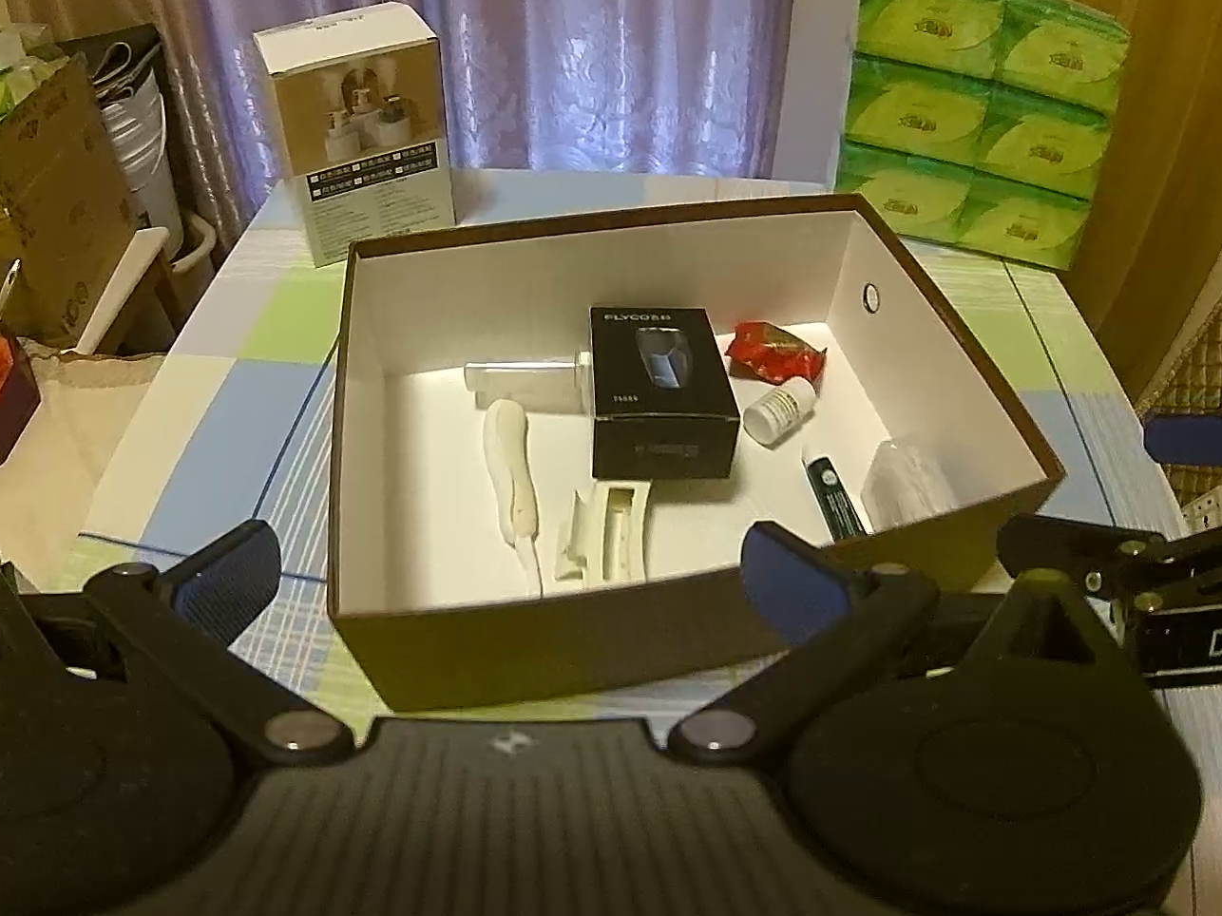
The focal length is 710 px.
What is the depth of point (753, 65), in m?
1.328
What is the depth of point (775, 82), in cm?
133.6
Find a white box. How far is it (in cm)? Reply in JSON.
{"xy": [355, 85], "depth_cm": 50.3}
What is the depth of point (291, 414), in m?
0.478
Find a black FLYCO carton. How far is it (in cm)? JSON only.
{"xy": [667, 410], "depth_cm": 37.0}
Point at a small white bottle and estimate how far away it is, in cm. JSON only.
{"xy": [783, 406], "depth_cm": 42.6}
